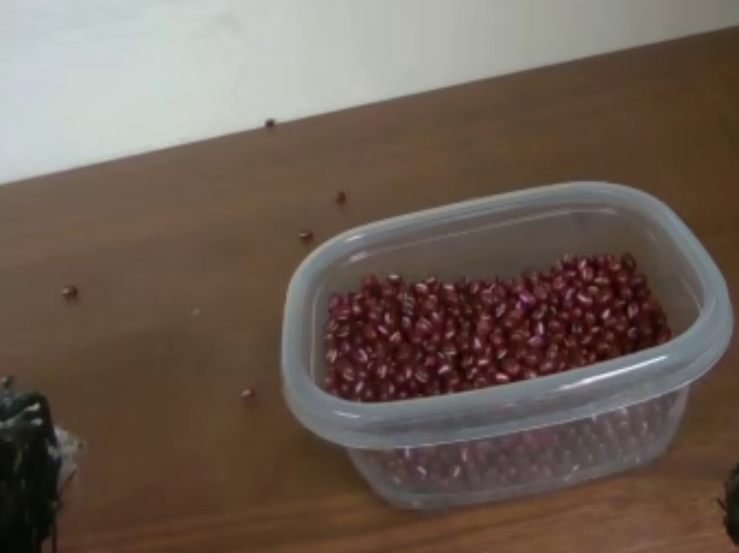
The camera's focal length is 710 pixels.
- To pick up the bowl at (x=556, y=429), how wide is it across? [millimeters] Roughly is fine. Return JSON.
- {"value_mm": 155}
